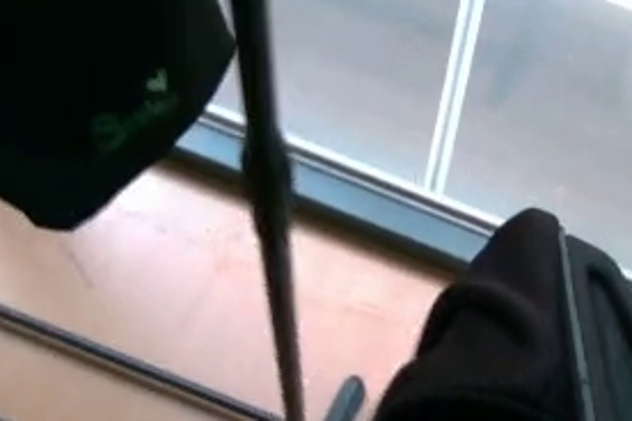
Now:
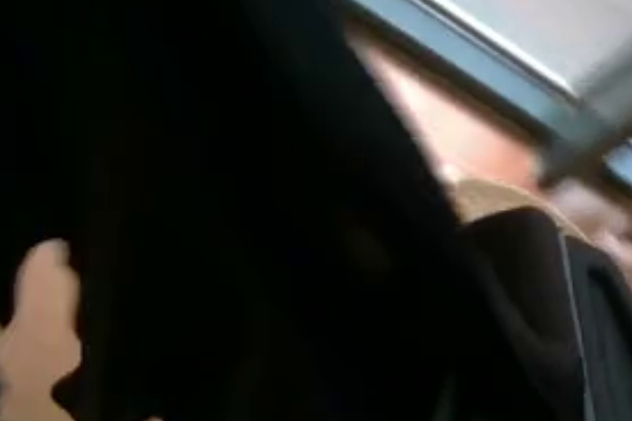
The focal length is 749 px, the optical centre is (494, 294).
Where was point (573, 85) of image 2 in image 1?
out of view
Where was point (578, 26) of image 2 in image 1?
out of view
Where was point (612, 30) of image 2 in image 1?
out of view
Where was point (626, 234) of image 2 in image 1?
out of view
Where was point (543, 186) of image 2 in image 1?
out of view
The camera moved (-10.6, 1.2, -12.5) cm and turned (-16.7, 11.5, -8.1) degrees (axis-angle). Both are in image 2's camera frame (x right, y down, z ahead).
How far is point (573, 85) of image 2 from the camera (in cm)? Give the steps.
Same point in image 1: out of view, so can't triangulate
Estimated depth ~ 159.4 cm
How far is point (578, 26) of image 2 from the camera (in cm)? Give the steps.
Same point in image 1: out of view, so can't triangulate
Estimated depth ~ 145.5 cm
